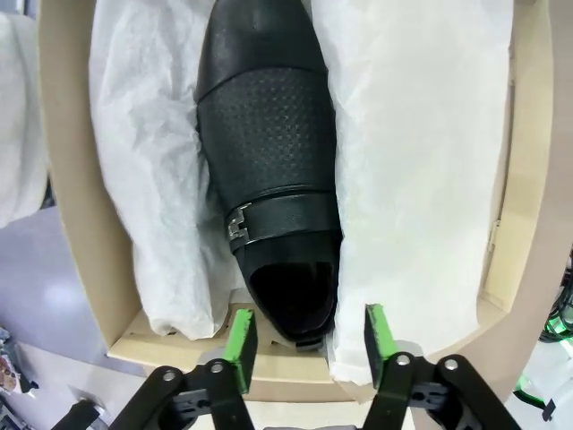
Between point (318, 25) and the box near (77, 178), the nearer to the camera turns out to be point (318, 25).
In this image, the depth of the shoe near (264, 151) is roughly 188 mm.
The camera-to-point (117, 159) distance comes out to 212 mm.
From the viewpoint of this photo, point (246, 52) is 176 mm away.
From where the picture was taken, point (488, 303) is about 312 mm away.
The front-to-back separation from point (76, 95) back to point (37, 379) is 1968 mm.
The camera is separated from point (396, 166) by 184 mm.
